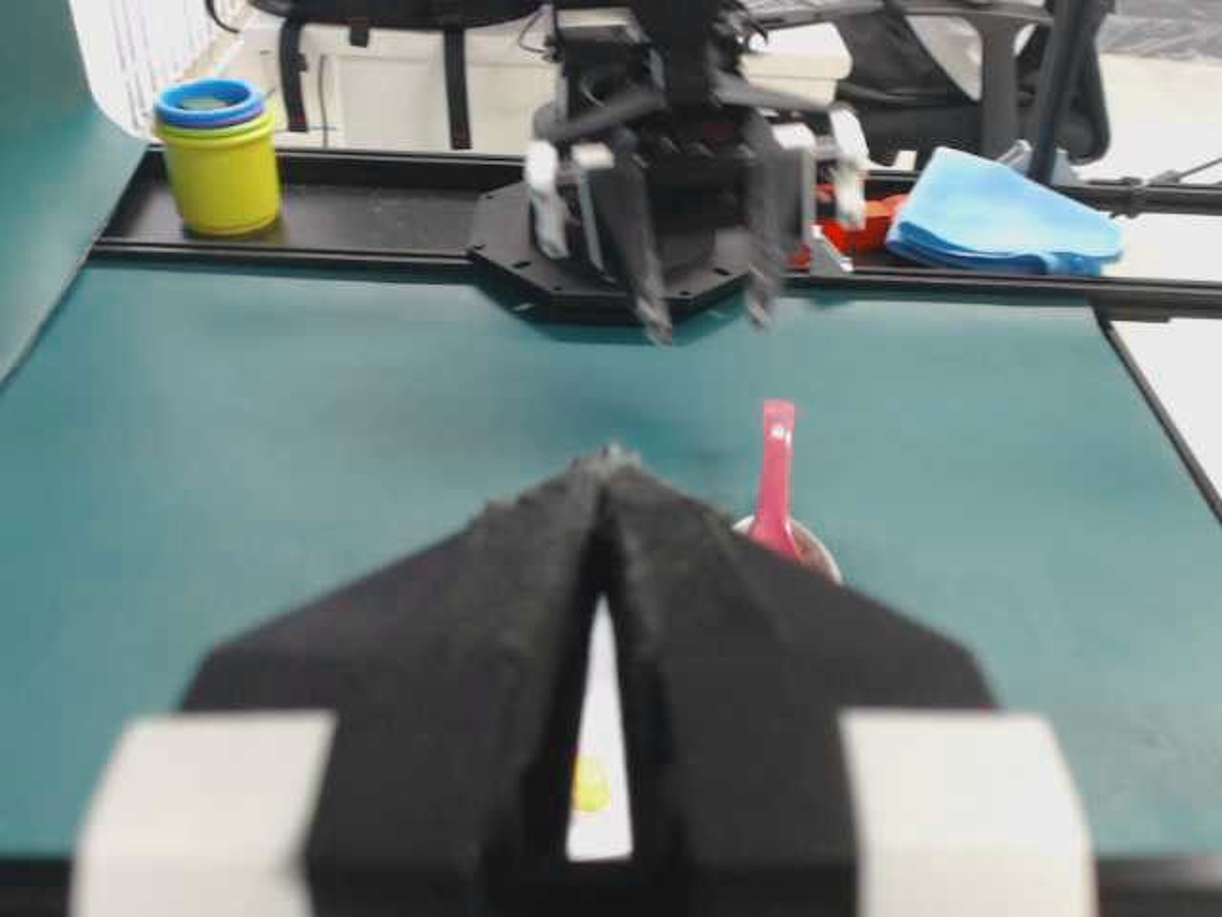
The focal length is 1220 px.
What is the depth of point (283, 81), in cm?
177.5
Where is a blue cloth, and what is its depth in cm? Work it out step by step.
Pixel: (1003, 213)
Endpoints: (906, 199), (1121, 252)
Span in the image = sqrt((1121 - 906)^2 + (252 - 199)^2) = 221 px
Real span ≈ 15.4 cm
Depth = focal length * real span / span in the image = 1220 * 15.4 / 221 = 85.0 cm
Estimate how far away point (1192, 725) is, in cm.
51.1
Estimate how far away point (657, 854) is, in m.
0.065
